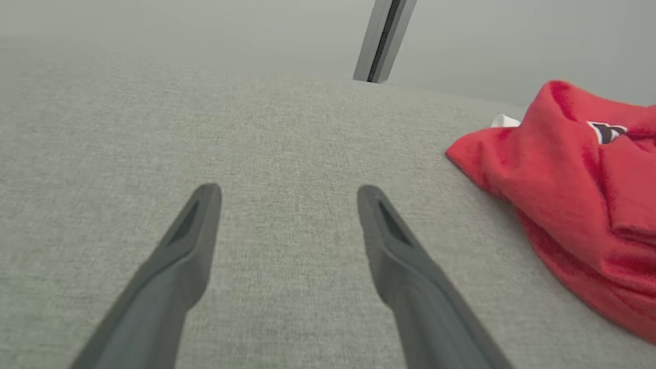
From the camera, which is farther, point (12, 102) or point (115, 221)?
point (12, 102)

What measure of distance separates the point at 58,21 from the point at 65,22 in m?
0.011

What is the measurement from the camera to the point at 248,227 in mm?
186

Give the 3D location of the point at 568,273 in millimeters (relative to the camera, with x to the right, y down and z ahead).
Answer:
(128, 47, 204)

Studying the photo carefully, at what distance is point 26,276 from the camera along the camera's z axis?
0.465 feet

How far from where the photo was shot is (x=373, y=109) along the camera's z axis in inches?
12.97

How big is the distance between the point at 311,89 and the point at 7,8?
1.832 ft

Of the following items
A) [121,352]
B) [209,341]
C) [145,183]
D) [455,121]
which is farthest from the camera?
[455,121]

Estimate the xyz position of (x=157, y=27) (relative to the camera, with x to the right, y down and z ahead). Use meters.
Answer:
(-0.281, -0.260, 0.576)

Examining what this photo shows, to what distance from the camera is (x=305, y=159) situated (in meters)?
0.242

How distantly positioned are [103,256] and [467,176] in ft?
0.751

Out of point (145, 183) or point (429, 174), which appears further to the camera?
point (429, 174)

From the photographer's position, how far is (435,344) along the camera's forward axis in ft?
0.213

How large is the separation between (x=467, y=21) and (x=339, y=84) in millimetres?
419

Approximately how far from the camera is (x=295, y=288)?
0.166m

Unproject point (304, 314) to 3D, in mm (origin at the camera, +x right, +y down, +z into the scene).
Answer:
(-10, 55, 158)

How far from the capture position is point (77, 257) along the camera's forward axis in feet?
0.501

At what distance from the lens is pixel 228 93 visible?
30.1 cm

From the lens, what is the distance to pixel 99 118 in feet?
0.764

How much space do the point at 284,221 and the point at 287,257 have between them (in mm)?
24

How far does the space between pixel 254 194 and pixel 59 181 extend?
0.103 meters

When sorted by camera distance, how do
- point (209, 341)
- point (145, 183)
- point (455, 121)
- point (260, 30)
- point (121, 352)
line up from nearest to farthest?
point (121, 352), point (209, 341), point (145, 183), point (455, 121), point (260, 30)

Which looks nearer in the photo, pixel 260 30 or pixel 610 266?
pixel 610 266
